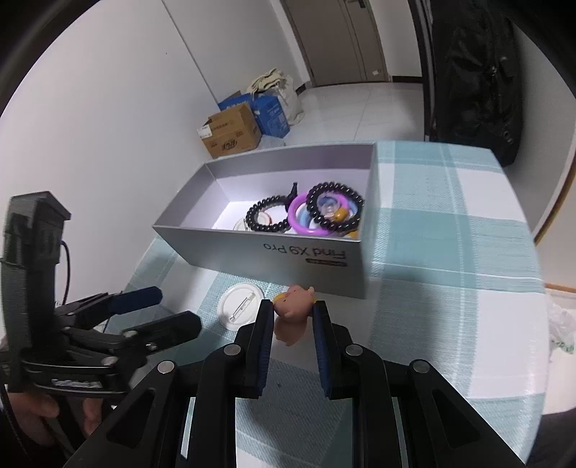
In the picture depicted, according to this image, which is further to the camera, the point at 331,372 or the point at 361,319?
the point at 361,319

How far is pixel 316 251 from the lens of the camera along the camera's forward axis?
0.113 meters

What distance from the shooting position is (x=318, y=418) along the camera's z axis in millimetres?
104

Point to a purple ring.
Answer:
(306,216)

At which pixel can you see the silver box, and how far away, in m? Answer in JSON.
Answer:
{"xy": [252, 248], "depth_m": 0.135}

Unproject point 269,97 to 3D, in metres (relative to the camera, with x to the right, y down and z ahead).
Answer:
(-0.154, -0.938, 1.125)

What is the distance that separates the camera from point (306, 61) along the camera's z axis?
1743 mm

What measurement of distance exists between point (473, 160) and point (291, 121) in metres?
1.443

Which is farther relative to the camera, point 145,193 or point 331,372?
point 145,193

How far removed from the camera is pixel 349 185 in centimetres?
18.4

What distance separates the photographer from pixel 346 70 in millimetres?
1710

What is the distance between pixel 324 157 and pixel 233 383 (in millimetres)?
169

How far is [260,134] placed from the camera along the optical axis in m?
1.082

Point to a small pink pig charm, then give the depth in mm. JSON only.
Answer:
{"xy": [293, 306], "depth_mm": 117}

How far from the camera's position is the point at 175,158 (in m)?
0.944

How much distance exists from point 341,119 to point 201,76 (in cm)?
93.9

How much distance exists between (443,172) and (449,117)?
266 mm

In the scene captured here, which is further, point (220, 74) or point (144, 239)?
point (220, 74)

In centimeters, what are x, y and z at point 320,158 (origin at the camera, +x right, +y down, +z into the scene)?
(2.2, -7.6, 17.4)

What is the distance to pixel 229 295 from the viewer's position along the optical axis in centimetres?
17.8
